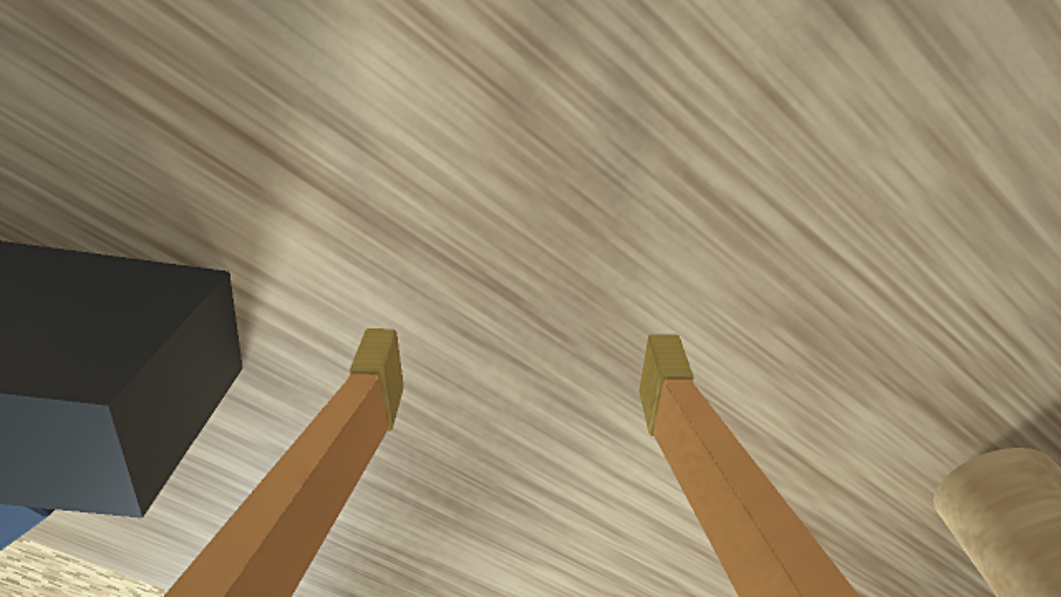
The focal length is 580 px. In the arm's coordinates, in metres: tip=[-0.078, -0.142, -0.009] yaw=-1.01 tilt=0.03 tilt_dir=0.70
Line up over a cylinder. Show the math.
Cylinder: at (1008, 519)
Where the gripper would land: (524, 292)
Offset right in the image: about 0.180 m
Offset up in the image: about -0.078 m
Image right, in the arm's axes = (cos(yaw), sin(yaw)) = (cos(-1.01), sin(-1.01)) = (0.532, -0.847)
Image up, in the arm's axes = (-sin(yaw), cos(yaw)) = (0.847, 0.532)
Move = offset right * image right + offset up * image up = 0.180 * (0.532, -0.847) + (-0.078) * (0.847, 0.532) = (0.030, -0.194) m
Goal = tip + move = (-0.078, -0.142) + (0.030, -0.194) = (-0.048, -0.336) m
Distance to move = sqrt(0.030^2 + (-0.194)^2) = 0.196 m
Already lined up (within 0.02 m)? 0.196 >= 0.02, so no
